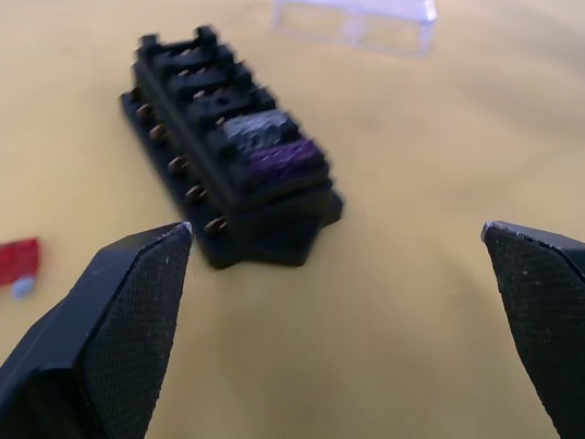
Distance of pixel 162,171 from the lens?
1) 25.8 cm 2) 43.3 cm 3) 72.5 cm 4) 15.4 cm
4
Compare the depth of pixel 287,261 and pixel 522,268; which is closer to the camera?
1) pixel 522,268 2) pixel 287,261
1
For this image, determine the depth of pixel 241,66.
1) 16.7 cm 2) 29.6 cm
1
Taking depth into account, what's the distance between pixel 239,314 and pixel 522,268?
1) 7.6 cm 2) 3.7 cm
1
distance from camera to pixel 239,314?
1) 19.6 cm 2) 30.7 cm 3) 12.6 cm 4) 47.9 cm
3
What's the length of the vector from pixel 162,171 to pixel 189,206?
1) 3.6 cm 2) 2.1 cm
2
